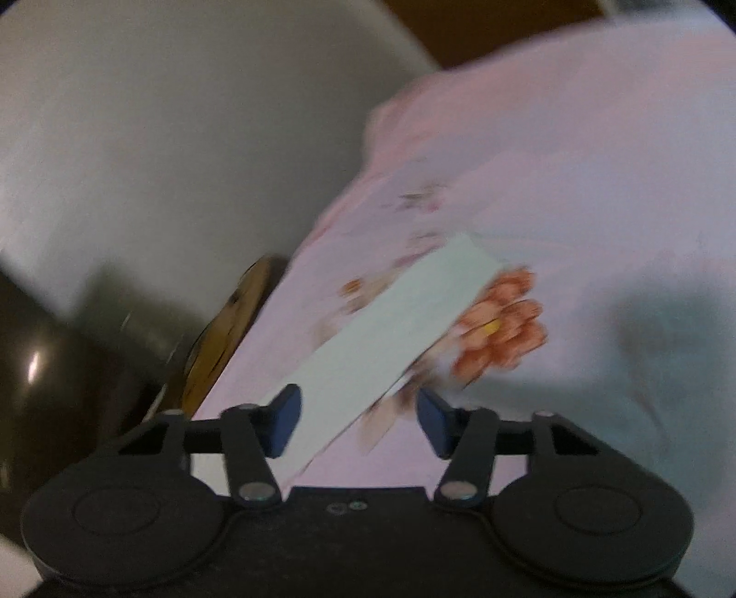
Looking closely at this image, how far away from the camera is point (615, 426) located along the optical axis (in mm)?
134

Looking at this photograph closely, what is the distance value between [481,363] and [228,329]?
928mm

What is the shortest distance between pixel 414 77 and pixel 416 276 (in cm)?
148.7

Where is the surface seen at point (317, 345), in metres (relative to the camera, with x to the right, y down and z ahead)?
(-0.049, 0.039, 0.393)

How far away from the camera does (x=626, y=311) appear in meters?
0.163

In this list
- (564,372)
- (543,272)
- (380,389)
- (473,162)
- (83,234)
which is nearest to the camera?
(564,372)

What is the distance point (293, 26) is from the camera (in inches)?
40.72

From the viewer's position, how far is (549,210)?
0.820ft

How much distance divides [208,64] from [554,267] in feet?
4.434

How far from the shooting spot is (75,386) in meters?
0.728

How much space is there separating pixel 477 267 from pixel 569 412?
0.158 meters

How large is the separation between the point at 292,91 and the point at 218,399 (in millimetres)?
1172

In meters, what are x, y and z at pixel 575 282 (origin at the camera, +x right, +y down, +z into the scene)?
(0.150, -0.020, 0.200)

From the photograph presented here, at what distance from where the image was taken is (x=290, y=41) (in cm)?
104.9

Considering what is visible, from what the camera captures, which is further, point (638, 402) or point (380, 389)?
point (380, 389)

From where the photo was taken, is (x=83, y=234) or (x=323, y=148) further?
(x=323, y=148)

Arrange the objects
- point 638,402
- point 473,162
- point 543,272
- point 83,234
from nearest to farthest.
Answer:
point 638,402
point 543,272
point 473,162
point 83,234

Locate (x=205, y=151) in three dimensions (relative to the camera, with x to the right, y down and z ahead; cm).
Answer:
(-54.6, -57.1, 102.4)

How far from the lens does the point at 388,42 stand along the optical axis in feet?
4.049

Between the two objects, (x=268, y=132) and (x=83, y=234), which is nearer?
(x=83, y=234)

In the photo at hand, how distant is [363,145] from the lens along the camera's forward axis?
129.6 centimetres

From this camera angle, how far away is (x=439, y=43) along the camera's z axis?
3.731 ft

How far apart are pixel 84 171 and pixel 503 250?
50.91 inches
